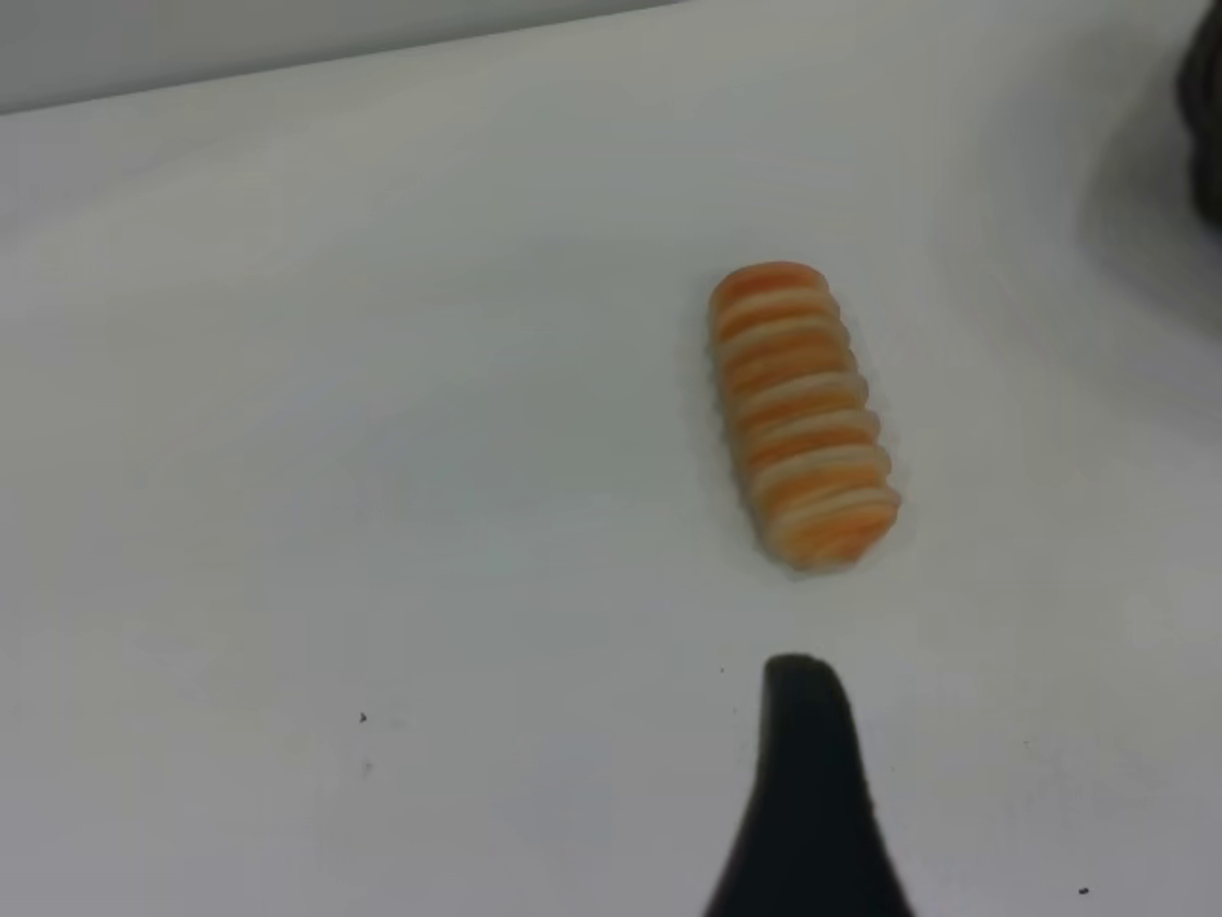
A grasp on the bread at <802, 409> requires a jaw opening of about 6.5cm.
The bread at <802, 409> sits 50.8cm from the camera.
